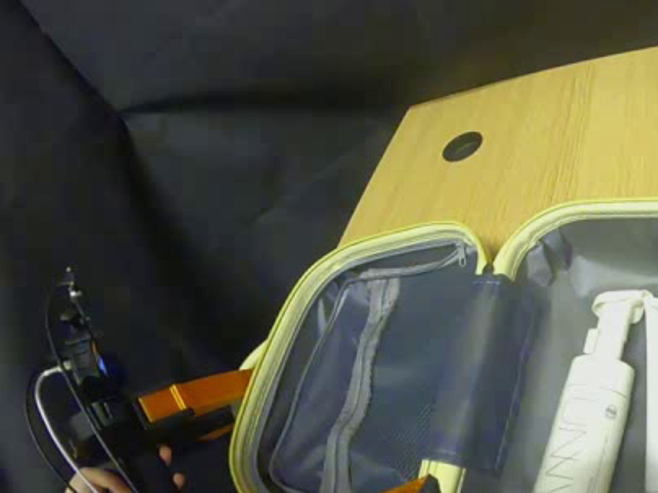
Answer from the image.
Camera-wise, pixel column 404, row 140 or the white pump bottle seen at column 583, row 443, which is closer? The white pump bottle seen at column 583, row 443.
Is it more than 50 centimetres from the camera to pixel column 580, row 362? True or false? False.
Is the distance from the camera to pixel column 464, row 62 smaller than the distance from the camera to pixel column 474, row 479? True or false? False.
the depth at pixel column 349, row 104? About 71.1 centimetres.
